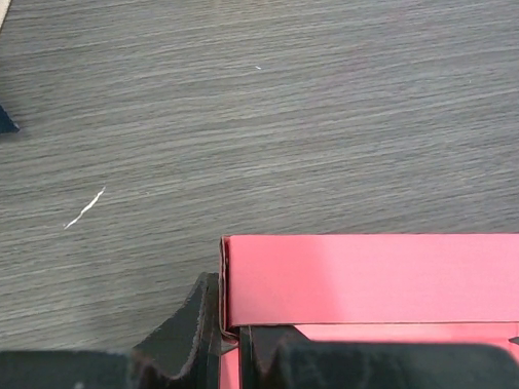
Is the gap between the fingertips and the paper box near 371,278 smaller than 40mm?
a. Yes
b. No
b
